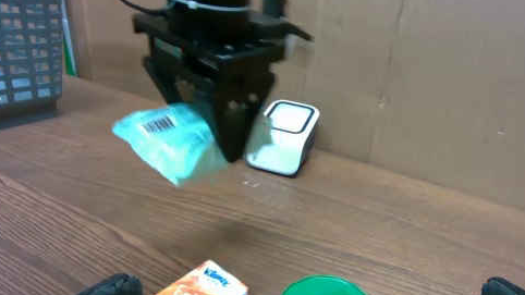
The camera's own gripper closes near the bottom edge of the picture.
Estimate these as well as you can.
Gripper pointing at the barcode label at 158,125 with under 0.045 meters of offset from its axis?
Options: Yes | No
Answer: No
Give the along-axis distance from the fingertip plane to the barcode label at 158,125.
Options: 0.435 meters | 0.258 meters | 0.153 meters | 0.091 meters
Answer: 0.153 meters
